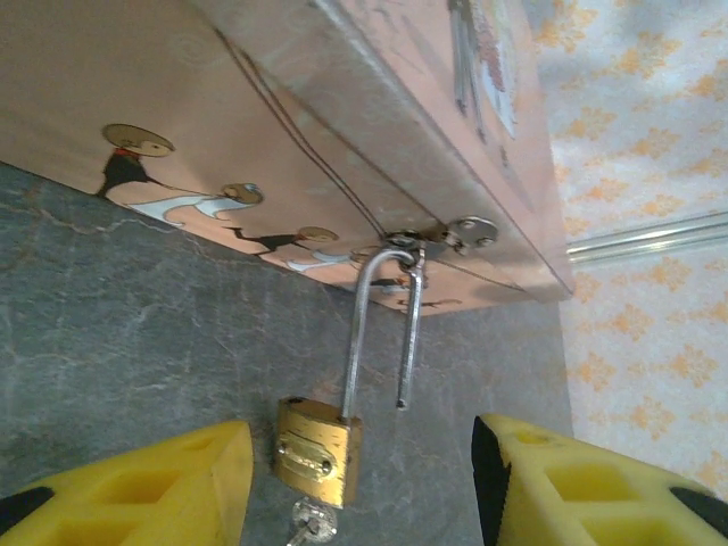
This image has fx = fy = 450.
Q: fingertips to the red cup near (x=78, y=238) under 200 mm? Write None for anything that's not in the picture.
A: None
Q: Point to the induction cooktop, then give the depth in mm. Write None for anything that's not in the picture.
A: None
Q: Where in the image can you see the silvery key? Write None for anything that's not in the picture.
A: (x=307, y=526)
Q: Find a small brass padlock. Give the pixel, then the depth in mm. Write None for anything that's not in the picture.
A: (x=317, y=449), 136 mm
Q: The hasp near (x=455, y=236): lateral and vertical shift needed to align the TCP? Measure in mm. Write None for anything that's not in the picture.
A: 26 to the right, then 25 up
